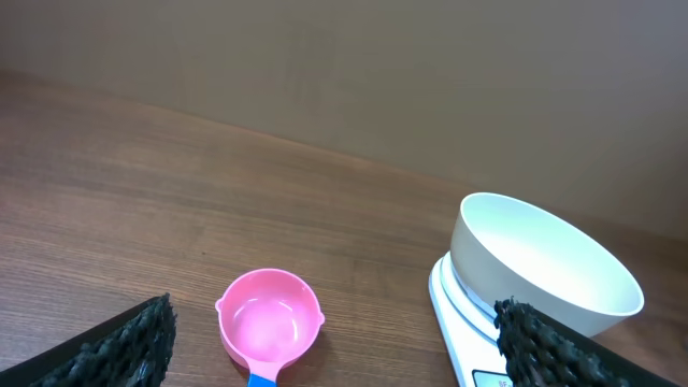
<question>Starting from the middle of the photo, should the arm slide right or left to avoid the white scale at (457, 321)?</question>
<answer>left</answer>
<question>If you were aiming the camera, would you swing it left or right to put the white scale at (457, 321) dead centre?</question>
<answer>right</answer>
